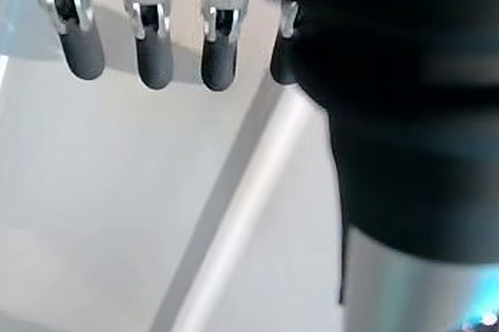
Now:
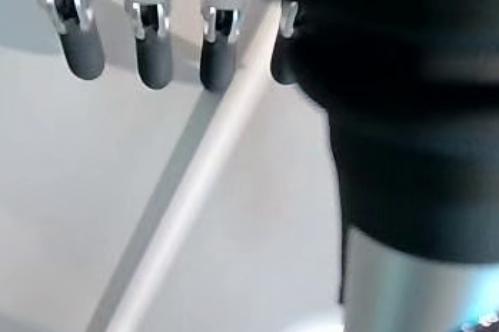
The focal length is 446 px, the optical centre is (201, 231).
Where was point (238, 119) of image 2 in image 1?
[299, 132]
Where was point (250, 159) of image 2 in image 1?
[314, 172]
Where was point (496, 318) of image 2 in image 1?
on the gripper
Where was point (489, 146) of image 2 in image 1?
on the gripper
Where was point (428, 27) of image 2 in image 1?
on the gripper
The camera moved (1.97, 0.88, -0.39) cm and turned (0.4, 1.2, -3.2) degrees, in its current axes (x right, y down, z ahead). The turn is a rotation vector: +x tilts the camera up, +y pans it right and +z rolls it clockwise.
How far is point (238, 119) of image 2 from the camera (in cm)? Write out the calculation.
Match in image 1: (299, 132)
Lens distortion: small
Without the rotation = (299, 132) rotated by (-0.4, -1.2, 3.2) degrees = (294, 141)
Disparity in x = 294 - 238 = 56 px
Pixels from centre = 294 - 201 = 93 px
Depth = (focal length * move right - pixels from centre * move ahead) / disparity = (446 * 1.97 - 93 * (-0.39)) / 56 = (878.62 - (-36.27)) / 56 = 914.89 / 56 = 16.3 cm
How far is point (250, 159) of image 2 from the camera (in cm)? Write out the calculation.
Match in image 1: (314, 172)
Lens distortion: small
Without the rotation = (314, 172) rotated by (-0.4, -1.2, 3.2) degrees = (307, 182)
Disparity in x = 307 - 250 = 57 px
Pixels from centre = 307 - 201 = 106 px
Depth = (focal length * move right - pixels from centre * move ahead) / disparity = (446 * 1.97 - 106 * (-0.39)) / 57 = (878.62 - (-41.34)) / 57 = 919.96 / 57 = 16.1 cm
